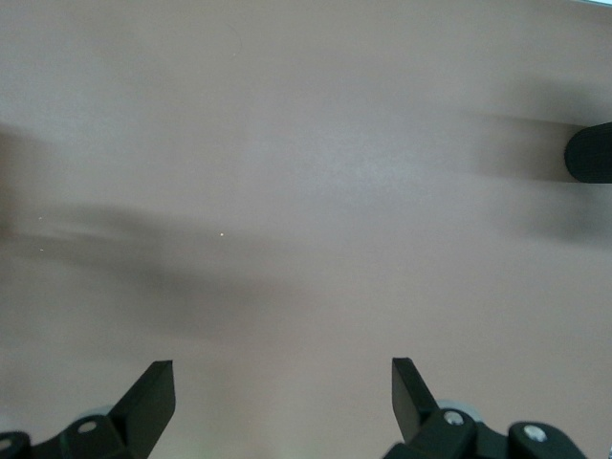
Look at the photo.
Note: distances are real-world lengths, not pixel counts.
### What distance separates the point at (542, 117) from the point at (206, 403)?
30.5 inches

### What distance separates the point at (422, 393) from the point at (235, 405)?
25.1 inches

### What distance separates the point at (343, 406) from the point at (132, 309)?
16.5 inches

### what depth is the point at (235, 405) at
26.5 inches

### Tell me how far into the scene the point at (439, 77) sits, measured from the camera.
24.2 inches

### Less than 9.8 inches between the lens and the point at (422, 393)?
yes

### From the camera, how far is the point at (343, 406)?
26.5 inches

